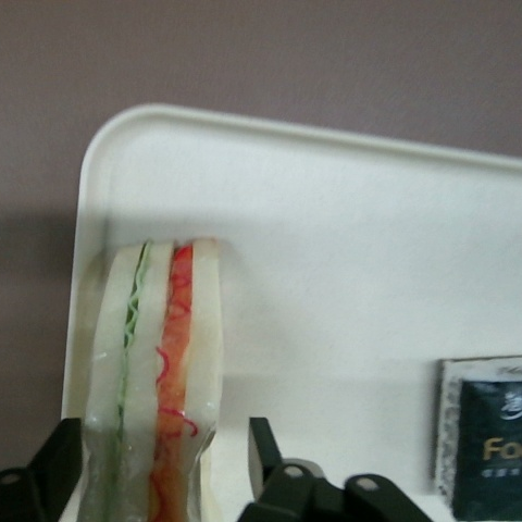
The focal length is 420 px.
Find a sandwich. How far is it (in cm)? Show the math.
Position in the image: (154, 394)
Edges: (91, 377), (220, 384)
Size in pixels = √((220 - 91)² + (384 - 377)²) = 129 px
Physical size ≈ 4.8 cm
Distance = focal length × physical size / size in pixels = 420 × 4.8 / 129 = 15.6 cm
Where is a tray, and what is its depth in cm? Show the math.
Position in the image: (378, 258)
Edges: (294, 455), (343, 133)
Size in pixels = √((343 - 294)² + (455 - 133)²) = 326 px
Physical size ≈ 16.4 cm
Distance = focal length × physical size / size in pixels = 420 × 16.4 / 326 = 21.1 cm
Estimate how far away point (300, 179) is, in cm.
19.7
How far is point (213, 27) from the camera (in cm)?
18.6
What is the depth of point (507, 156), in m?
0.197
